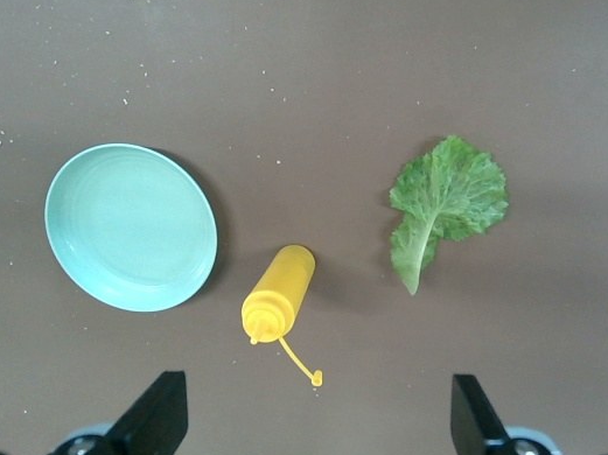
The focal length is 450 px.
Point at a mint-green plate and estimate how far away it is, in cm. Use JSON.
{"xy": [128, 218], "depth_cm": 52.2}
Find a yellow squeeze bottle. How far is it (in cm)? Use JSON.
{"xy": [271, 308], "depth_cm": 38.6}
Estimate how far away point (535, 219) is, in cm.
49.9
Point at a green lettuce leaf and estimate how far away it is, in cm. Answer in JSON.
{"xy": [449, 194], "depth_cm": 47.9}
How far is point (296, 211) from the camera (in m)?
0.513
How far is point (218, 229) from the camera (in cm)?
52.4
